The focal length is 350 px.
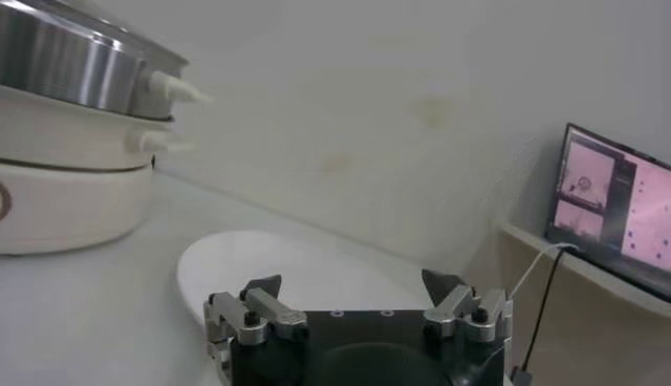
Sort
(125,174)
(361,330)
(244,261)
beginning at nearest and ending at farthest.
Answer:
(361,330)
(125,174)
(244,261)

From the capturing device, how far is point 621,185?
2.405 feet

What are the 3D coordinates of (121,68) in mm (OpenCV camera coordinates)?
(-199, -120, 314)

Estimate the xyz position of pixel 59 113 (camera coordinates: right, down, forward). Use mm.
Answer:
(-234, -72, 286)

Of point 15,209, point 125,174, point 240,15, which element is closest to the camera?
point 15,209

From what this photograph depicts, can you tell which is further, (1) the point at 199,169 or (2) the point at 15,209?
(1) the point at 199,169

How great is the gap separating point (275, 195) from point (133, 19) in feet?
1.453

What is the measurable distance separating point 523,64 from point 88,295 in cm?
83.6

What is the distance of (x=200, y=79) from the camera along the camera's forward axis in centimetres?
69.9

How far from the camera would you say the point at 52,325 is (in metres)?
0.257

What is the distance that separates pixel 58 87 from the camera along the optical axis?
10.96 inches

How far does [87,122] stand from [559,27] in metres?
0.855

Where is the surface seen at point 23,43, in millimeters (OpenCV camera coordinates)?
(-235, -117, 257)

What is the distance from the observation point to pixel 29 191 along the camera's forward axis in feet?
0.963

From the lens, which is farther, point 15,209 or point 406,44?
point 406,44

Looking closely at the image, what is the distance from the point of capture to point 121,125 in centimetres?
32.9

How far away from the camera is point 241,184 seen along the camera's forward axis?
0.733 m

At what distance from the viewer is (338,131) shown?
72.9 centimetres

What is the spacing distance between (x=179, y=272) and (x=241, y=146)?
0.430 meters

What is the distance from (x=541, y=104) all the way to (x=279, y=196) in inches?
23.77

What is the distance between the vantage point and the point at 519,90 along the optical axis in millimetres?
739
